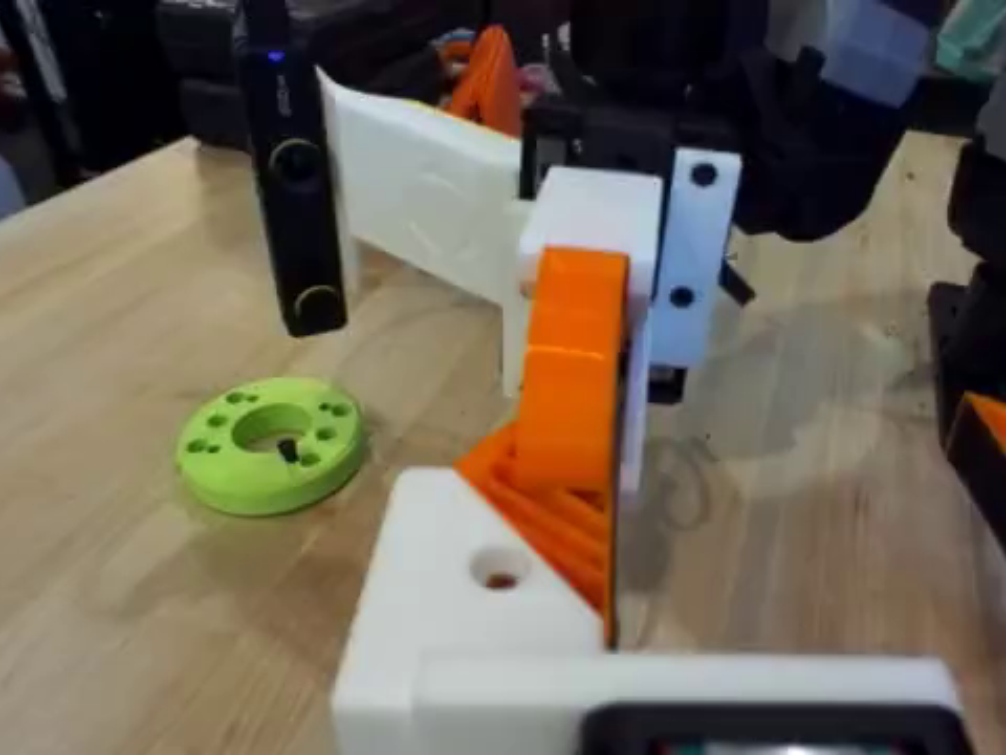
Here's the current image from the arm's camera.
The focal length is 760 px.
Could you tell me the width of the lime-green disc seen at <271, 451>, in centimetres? That'd be about 8.8 cm.
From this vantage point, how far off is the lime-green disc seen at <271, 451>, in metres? The camera is 0.401 m from the lime-green disc seen at <271, 451>.
